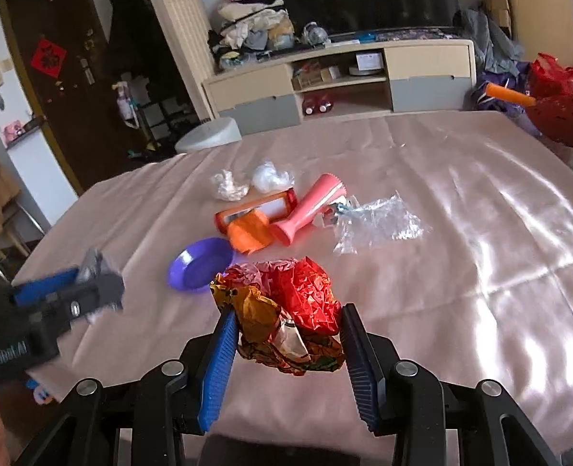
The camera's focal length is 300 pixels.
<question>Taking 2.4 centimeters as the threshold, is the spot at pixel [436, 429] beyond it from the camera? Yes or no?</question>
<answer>Yes.</answer>
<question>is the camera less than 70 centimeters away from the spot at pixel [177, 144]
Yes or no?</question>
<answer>No.</answer>
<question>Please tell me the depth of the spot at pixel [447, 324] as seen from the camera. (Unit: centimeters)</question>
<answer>18.3</answer>
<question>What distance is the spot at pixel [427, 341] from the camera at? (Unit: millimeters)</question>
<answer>179</answer>
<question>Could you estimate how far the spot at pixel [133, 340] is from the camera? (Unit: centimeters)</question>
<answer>24.8</answer>
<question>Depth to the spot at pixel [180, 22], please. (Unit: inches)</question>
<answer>49.3</answer>
